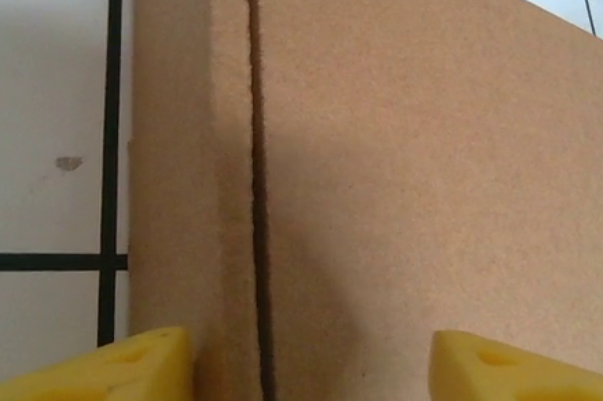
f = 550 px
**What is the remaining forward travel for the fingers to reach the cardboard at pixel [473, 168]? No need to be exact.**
roughly 6 cm

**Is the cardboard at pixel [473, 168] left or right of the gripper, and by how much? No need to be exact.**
right 4 cm

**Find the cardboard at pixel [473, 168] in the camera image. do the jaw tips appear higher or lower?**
lower

